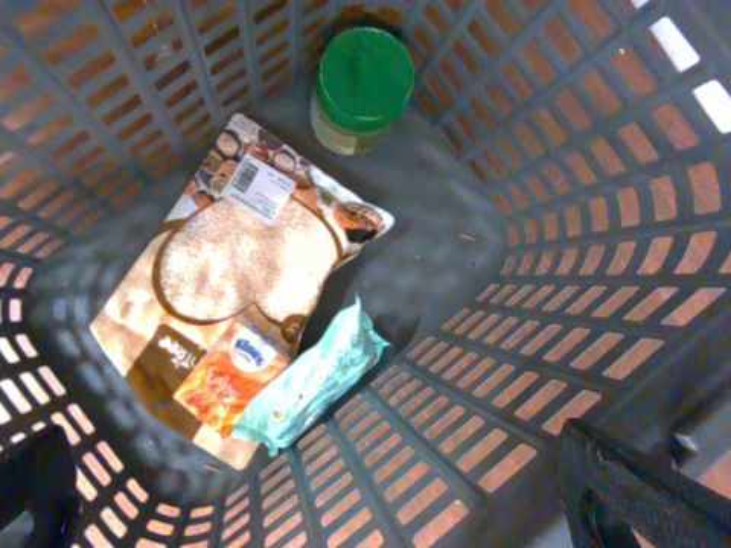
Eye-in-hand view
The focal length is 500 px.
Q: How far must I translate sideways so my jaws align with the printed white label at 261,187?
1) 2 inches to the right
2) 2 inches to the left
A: 2
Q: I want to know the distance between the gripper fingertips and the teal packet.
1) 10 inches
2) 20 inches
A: 1
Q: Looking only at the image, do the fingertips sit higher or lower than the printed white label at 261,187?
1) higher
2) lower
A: 2
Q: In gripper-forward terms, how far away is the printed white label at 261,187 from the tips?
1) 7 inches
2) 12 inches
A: 2
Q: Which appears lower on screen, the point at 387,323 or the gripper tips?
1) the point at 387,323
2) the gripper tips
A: 2
